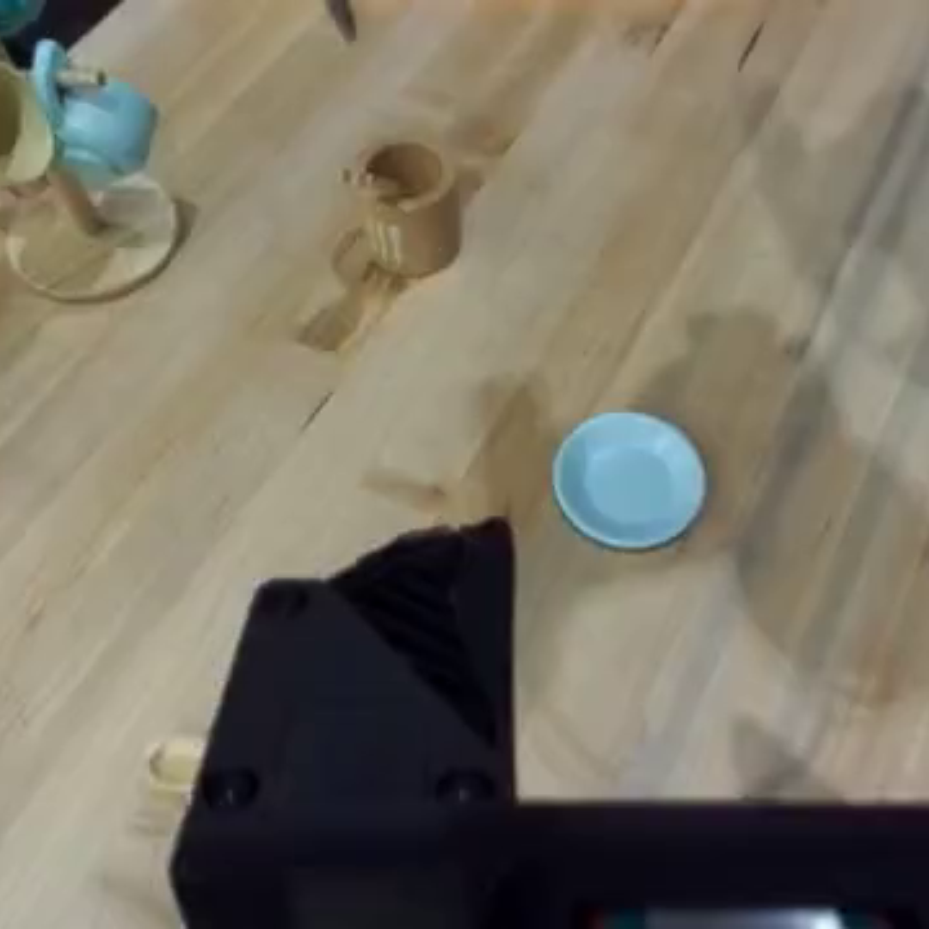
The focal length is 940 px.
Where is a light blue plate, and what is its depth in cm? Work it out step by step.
Position in the image: (628, 478)
Edges: (553, 481), (705, 481)
Span in pixels = 705 − 553 = 152 px
Actual span ≈ 8.0 cm
Distance from the camera = focal length × actual span / span in pixels = 940 × 8.0 / 152 = 49.5 cm
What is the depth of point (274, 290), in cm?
55.9
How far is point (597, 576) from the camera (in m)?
0.477
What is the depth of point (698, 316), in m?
0.554
